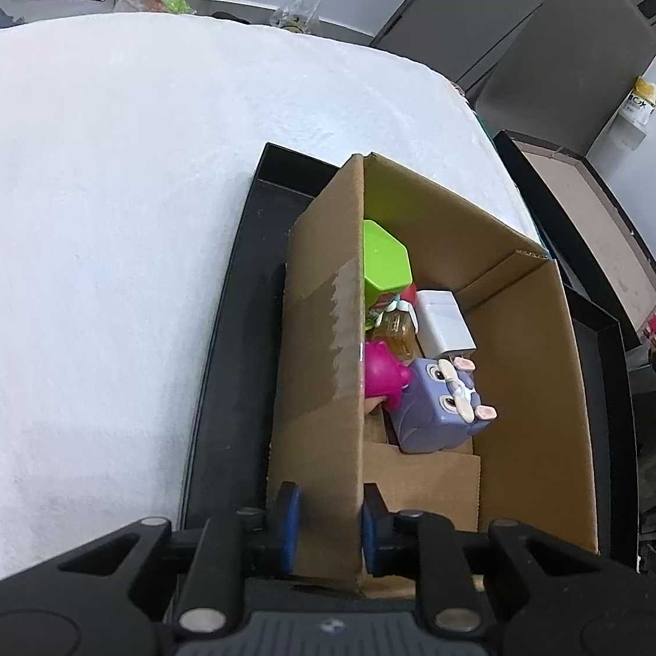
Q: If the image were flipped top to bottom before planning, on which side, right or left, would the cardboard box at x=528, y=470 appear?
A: right
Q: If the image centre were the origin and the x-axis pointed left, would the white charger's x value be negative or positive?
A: negative
